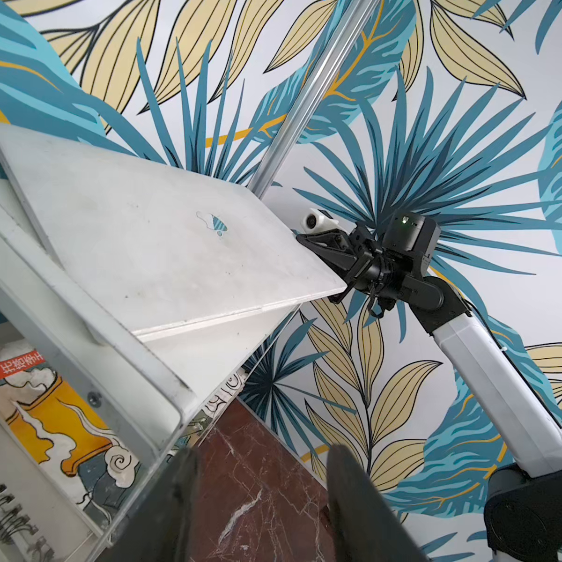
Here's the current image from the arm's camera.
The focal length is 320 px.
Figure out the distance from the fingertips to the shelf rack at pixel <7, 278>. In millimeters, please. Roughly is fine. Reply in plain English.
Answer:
Distance from the claw tips to the shelf rack at pixel <7, 278> is estimated at 147 mm.
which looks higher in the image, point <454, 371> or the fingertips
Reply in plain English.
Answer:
Point <454, 371> is higher in the image.
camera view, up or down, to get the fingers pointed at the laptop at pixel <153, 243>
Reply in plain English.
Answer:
In the wrist camera frame, the gripper points at the laptop at pixel <153, 243> by going up.
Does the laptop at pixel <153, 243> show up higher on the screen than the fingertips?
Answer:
Yes.
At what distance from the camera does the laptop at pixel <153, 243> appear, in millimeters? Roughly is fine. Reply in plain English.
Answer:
In this image, the depth of the laptop at pixel <153, 243> is roughly 218 mm.
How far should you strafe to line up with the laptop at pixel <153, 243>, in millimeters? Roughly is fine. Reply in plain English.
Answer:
Laterally, the laptop at pixel <153, 243> lies away from the gripper tips by 74 mm to the left.
